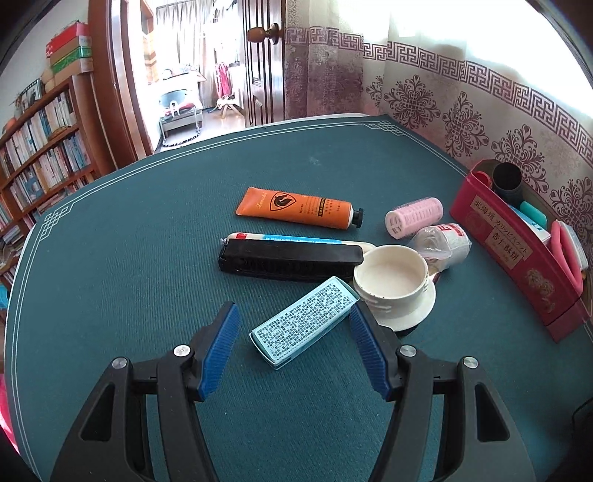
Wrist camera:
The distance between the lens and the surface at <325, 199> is 7.8 inches.
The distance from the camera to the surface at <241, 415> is 4.1 inches.
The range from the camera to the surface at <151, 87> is 83.7 inches.
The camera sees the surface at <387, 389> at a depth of 2.4 inches.
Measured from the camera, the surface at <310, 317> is 4.9 inches away.
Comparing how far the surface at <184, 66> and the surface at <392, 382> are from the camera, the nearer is the surface at <392, 382>.
